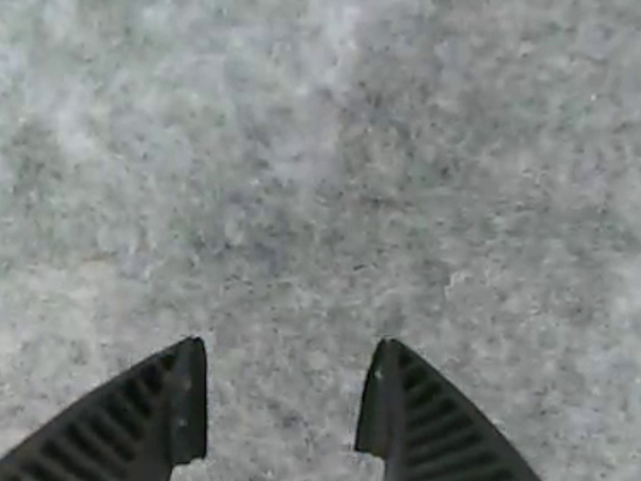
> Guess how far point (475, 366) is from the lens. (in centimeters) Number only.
15.4
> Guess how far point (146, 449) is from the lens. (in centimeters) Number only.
10.4
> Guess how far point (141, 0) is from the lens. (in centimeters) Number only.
13.6
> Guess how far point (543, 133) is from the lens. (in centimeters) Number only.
14.9
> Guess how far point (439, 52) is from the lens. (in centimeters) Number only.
14.4
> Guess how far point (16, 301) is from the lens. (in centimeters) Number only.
14.0
